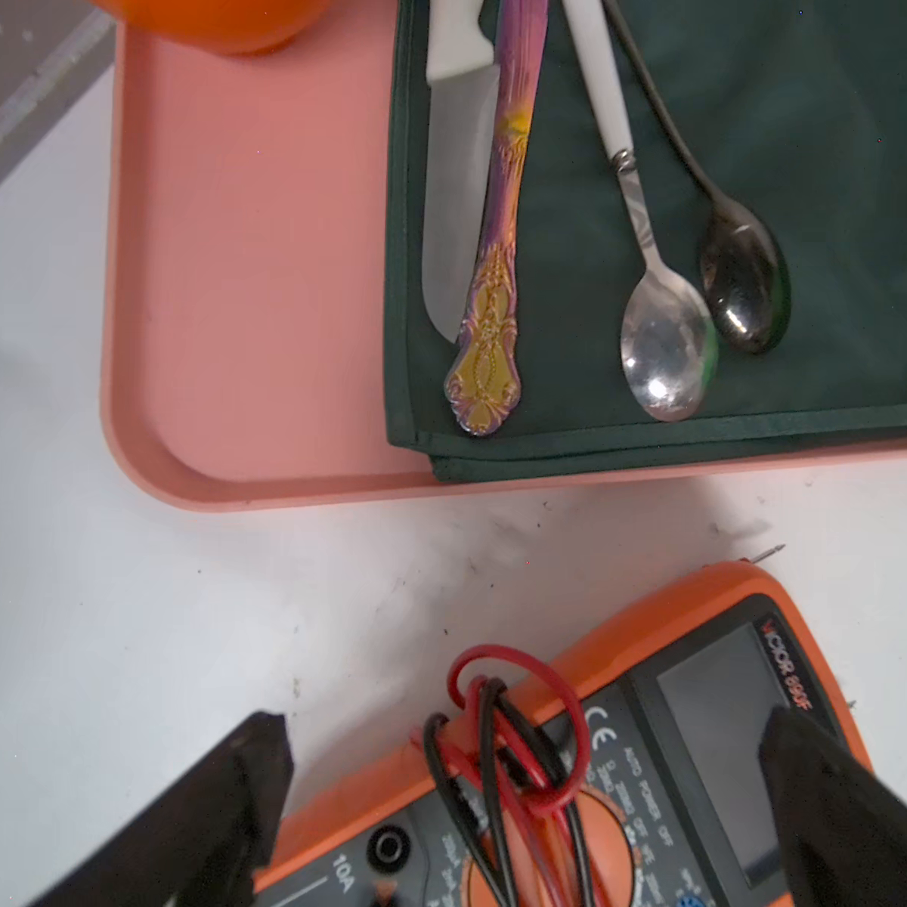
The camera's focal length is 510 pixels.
- Where is the pink tray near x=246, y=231 left-right relative to the gripper fingers, and how far?
[a] right: 10 cm
[b] left: 10 cm
- b
- If the jaws kept going straight ahead, would they pass within 2.5 cm of the orange multimeter?
[a] Yes
[b] No
- b
- Measured only along the gripper's pointing direction, how far away from the fingertips is the pink tray?
[a] 13 cm
[b] 27 cm
- a
